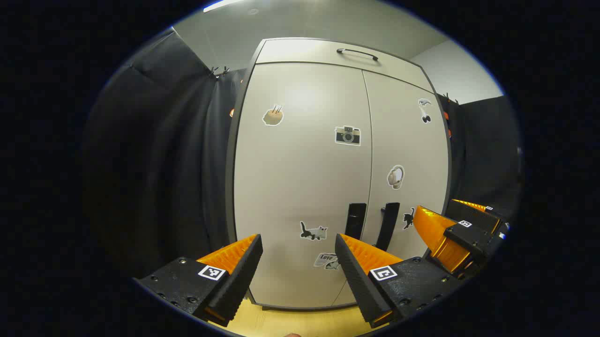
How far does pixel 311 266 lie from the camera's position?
0.257 meters

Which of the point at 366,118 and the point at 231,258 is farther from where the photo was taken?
the point at 366,118

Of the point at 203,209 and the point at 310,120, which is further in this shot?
the point at 203,209

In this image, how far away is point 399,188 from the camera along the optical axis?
0.257m

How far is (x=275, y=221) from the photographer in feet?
0.824

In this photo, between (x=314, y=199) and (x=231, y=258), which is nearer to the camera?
(x=231, y=258)

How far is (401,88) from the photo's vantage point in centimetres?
26.0

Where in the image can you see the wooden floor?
(300, 323)

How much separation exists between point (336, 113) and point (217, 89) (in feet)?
2.806

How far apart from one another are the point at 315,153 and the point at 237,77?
86.8 cm

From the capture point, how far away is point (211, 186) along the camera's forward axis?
67.9 cm

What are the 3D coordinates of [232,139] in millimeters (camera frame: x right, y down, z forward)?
(-124, -65, 247)

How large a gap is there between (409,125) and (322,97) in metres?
0.209

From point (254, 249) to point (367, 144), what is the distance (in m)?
0.255

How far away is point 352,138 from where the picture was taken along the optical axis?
9.93 inches

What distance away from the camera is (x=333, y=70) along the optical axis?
255mm

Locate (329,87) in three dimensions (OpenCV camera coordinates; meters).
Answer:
(0.059, -0.189, 0.253)

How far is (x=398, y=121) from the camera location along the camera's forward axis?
258 mm
